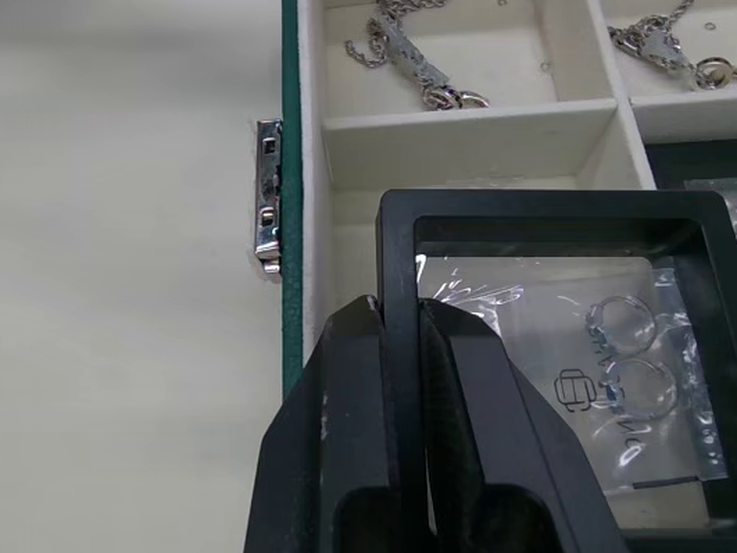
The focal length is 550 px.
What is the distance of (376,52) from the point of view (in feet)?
0.620

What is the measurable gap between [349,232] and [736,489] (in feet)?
0.356

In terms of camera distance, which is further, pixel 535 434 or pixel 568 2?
pixel 568 2

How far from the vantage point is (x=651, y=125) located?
145 millimetres

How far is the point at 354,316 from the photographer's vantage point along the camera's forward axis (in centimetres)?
9.4

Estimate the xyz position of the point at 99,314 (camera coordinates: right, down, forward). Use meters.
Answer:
(-0.084, 0.012, 0.166)

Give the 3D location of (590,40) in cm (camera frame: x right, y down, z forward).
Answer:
(6.3, -6.7, 15.3)

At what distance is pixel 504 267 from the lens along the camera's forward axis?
115mm

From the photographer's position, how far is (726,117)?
5.63 inches

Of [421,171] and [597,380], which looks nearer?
[597,380]

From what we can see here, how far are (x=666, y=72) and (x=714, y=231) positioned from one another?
0.317 ft

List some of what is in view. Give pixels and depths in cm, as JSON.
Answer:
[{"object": "black display case", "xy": [578, 367], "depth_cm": 10.7}]

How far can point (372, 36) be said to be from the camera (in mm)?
191

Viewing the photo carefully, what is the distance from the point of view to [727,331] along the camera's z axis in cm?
10.1

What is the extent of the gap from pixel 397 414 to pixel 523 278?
0.142ft

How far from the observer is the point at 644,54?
18.0cm

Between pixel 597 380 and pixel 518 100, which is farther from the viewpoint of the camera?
pixel 518 100

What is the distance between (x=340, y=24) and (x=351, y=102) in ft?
0.114
